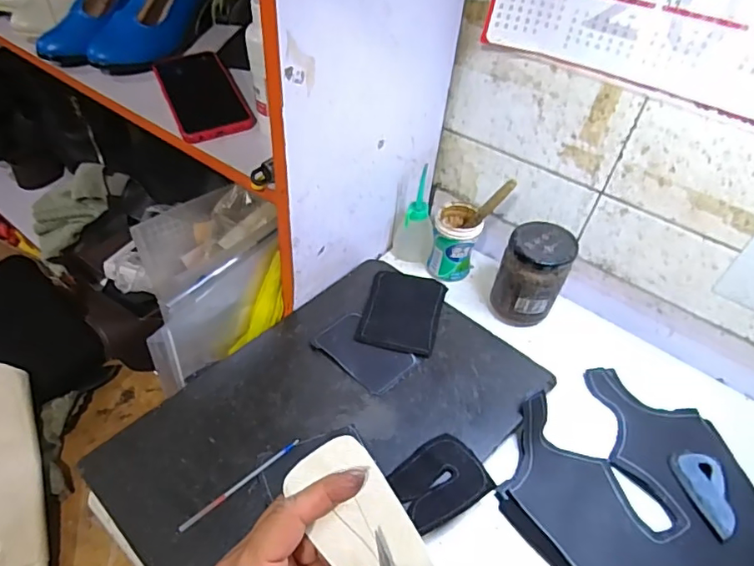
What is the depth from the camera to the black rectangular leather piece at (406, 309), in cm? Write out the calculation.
Edges: (409, 275), (392, 351)
Physical size across the line of sight ~ 8.4 cm
Size in pixels = sqrt((409 - 392)**2 + (351 - 275)**2) = 78 px
Focal length ~ 520 px
Distance = focal length * physical size / size in pixels = 520 * 8.4 / 78 = 56.0 cm
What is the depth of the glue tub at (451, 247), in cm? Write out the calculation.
Edges: (460, 202), (449, 282)
Physical size across the line of sight ~ 9.3 cm
Size in pixels = sqrt((460 - 449)**2 + (282 - 202)**2) = 81 px
Distance = focal length * physical size / size in pixels = 520 * 9.3 / 81 = 59.7 cm
